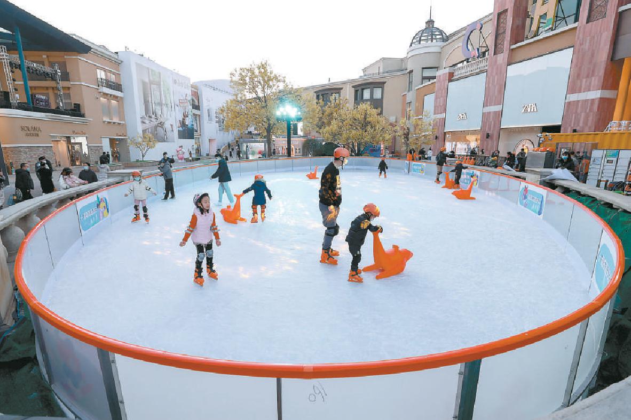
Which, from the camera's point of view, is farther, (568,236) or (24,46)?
(24,46)

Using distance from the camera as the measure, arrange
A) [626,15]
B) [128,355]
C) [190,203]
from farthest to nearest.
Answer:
[626,15] → [190,203] → [128,355]

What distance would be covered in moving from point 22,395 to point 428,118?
35.5 metres

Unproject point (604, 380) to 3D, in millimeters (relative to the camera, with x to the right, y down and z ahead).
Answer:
(3404, 2015, 3723)

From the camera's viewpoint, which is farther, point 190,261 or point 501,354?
point 190,261

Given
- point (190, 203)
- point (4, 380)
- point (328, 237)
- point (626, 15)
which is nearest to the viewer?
point (4, 380)

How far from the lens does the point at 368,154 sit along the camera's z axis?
3962 cm

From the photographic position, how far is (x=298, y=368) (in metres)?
1.82

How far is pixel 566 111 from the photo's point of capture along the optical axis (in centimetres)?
1853

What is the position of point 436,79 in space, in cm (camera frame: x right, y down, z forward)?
(1200, -1295, 3138)

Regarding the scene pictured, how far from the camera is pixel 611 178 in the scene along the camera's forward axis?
40.4 ft

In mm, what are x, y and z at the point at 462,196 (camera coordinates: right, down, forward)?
(5677, -525, 12203)

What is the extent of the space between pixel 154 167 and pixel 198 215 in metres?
25.5

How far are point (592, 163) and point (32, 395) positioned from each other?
17968 mm

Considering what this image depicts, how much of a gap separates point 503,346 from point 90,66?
35088 mm

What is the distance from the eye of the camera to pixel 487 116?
2466 centimetres

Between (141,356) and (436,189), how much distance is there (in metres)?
14.7

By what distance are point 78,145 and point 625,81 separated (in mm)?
37197

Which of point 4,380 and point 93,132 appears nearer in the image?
point 4,380

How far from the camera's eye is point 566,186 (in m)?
9.82

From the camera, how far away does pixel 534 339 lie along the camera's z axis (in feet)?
7.00

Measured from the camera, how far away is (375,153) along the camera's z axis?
3975 cm

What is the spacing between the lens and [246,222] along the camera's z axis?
894cm
